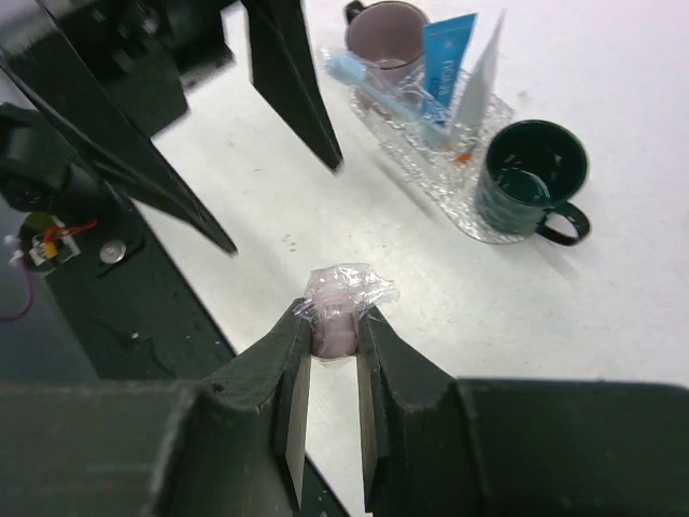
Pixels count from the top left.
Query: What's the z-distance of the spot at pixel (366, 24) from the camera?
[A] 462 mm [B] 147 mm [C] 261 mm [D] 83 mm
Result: A
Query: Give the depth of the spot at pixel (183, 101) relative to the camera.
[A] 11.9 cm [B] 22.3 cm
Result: B
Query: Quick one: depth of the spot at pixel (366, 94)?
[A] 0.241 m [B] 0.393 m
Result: B
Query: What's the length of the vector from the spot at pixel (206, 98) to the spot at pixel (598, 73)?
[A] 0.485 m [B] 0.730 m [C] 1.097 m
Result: A
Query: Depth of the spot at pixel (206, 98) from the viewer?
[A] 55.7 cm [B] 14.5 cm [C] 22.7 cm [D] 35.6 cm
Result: A
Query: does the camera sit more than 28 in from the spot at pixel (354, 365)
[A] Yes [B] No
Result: B
